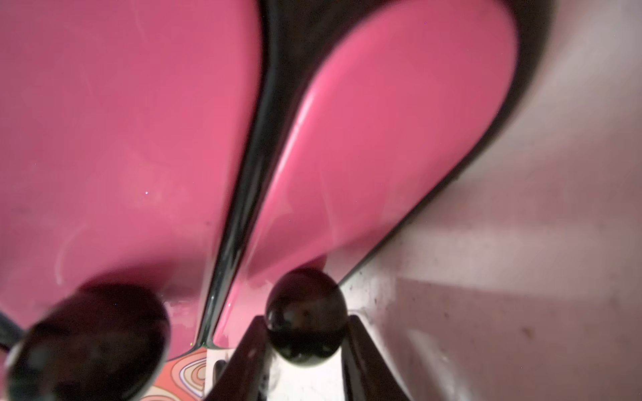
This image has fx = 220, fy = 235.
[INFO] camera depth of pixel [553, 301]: 50mm
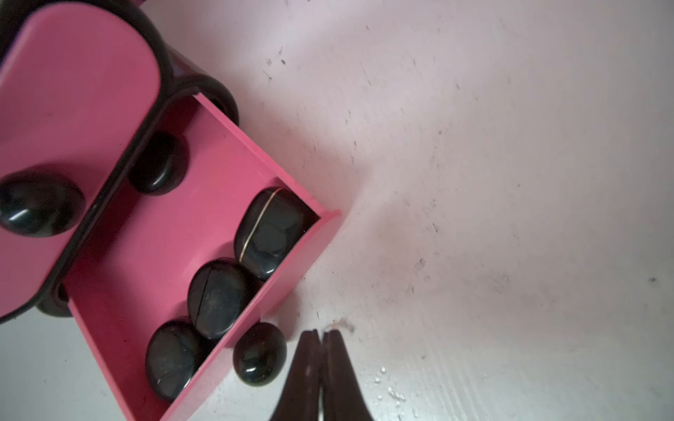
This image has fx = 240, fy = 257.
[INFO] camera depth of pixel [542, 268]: 122mm
